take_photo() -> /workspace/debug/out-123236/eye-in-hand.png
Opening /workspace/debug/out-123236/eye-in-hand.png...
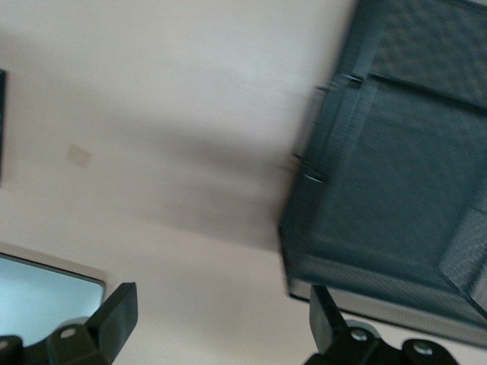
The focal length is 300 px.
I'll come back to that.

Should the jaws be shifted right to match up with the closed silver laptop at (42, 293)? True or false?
False

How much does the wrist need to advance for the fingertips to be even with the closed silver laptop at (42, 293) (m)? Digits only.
0.259

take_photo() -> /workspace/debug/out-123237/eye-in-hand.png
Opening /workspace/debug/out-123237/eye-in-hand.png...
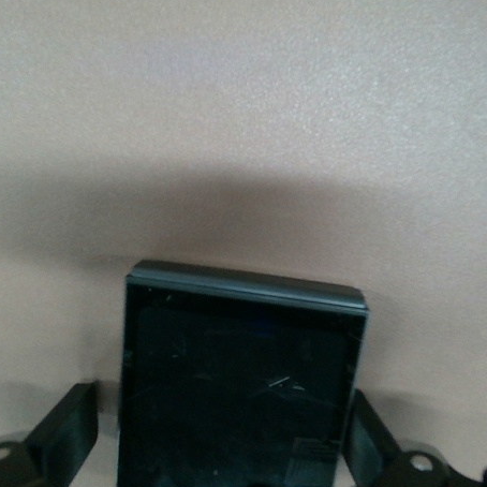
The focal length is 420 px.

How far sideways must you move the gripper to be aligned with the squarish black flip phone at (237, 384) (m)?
right by 0.007

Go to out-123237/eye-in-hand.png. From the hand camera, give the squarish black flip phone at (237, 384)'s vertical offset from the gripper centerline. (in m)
up by 0.021

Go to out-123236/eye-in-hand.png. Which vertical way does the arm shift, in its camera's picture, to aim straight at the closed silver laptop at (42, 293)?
down

